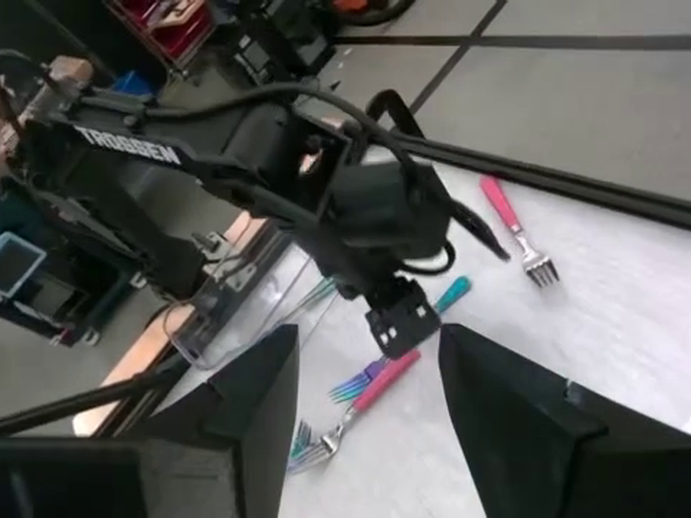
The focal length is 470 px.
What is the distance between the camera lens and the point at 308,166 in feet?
1.201

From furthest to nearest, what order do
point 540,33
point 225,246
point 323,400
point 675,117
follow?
point 540,33 → point 675,117 → point 225,246 → point 323,400

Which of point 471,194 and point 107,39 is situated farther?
point 107,39

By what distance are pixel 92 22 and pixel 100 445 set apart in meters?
4.601

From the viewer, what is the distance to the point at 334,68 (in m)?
2.887

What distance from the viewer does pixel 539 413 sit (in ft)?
0.220

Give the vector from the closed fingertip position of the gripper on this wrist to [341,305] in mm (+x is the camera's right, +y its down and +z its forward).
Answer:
(-11, 43, 510)

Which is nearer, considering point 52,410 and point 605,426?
point 605,426

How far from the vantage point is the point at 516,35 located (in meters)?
2.099

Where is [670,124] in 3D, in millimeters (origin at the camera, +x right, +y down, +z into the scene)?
(993, -413, 1465)

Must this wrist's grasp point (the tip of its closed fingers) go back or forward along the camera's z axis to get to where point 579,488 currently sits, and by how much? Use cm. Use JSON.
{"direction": "back", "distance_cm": 5.0}

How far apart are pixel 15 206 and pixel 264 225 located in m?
2.065

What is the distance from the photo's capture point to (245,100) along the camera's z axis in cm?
32.6

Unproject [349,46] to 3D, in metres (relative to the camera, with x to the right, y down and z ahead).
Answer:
(0.018, -1.338, 2.931)

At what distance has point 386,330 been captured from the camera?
0.395m

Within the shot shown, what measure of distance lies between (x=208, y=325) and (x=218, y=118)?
0.468 meters

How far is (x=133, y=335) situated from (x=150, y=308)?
0.169m

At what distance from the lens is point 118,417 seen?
2.390 feet

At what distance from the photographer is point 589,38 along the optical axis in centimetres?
184.9

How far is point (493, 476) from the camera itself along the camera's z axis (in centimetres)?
8.2

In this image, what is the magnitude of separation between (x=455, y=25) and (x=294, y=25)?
106.6 centimetres

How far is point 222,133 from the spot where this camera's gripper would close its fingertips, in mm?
252

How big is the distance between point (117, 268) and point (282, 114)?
2.744 metres

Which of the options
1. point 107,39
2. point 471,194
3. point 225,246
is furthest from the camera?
point 107,39

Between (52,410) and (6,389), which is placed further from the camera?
(6,389)

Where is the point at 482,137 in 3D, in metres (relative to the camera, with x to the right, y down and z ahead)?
(0.541, -0.482, 1.869)

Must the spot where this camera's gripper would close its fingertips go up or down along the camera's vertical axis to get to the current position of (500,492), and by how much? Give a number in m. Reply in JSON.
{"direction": "down", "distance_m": 0.020}
